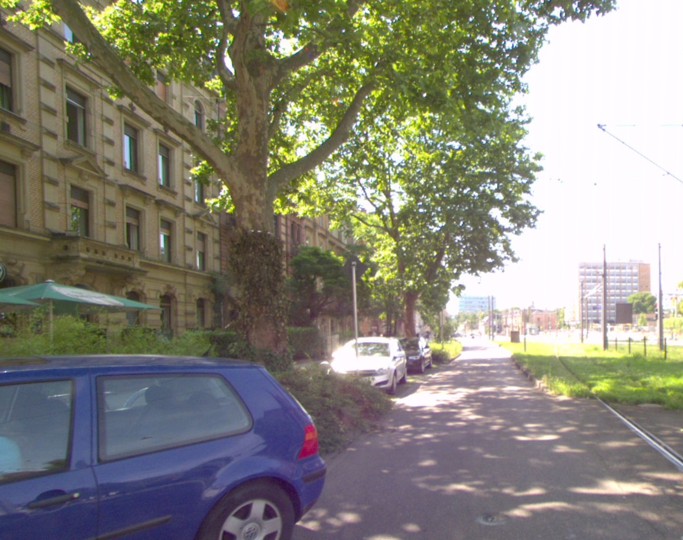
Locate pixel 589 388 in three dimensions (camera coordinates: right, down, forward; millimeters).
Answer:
(6517, 3025, 11303)

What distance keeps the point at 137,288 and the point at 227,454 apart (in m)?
23.6

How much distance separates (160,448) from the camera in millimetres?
3404

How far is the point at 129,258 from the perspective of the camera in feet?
77.0

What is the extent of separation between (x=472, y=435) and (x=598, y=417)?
272 cm

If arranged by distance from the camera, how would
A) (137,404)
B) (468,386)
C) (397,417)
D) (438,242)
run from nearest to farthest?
(137,404) < (397,417) < (468,386) < (438,242)

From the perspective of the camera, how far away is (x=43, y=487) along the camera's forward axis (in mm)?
2791

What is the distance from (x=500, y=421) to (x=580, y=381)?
6383mm

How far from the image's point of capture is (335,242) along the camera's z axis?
5572cm

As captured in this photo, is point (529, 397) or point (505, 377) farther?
point (505, 377)

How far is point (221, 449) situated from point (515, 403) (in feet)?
28.7

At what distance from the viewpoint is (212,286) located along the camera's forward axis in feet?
103

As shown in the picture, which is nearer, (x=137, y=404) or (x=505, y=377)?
(x=137, y=404)

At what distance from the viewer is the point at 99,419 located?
9.79ft

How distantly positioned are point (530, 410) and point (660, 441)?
351 centimetres

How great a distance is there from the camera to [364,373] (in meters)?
11.9

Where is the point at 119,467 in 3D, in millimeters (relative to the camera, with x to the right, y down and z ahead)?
(-1140, 1084, 2924)

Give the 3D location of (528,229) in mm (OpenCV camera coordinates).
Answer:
(9492, -2145, 23325)

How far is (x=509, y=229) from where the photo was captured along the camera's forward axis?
941 inches

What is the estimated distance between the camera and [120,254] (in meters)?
22.9

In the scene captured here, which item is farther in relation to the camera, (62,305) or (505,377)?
(62,305)

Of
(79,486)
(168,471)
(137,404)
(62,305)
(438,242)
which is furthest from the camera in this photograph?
(438,242)

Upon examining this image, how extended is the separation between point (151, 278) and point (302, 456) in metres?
24.4
